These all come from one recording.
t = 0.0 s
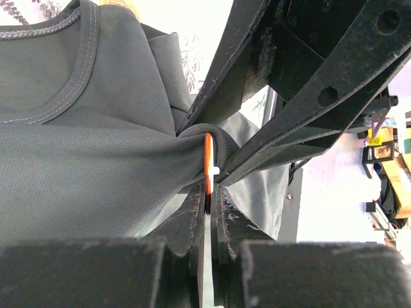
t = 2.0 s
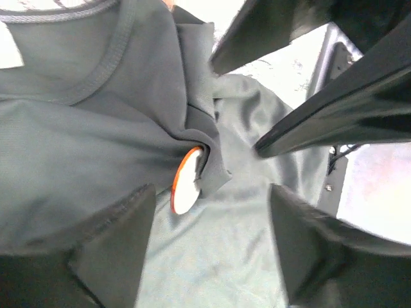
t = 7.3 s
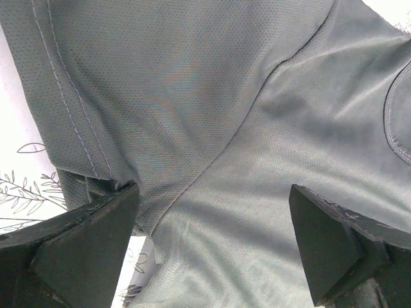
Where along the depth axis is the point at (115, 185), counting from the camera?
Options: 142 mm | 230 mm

142 mm

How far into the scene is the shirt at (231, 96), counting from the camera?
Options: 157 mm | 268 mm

157 mm

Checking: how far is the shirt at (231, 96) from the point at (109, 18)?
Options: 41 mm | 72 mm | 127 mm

72 mm

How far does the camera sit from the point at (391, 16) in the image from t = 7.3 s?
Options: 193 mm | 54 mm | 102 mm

193 mm

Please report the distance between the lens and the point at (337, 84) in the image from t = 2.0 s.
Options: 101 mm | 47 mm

101 mm

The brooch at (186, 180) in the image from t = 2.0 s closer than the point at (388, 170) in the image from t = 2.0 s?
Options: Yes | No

Yes

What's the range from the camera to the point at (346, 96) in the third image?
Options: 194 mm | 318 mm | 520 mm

194 mm

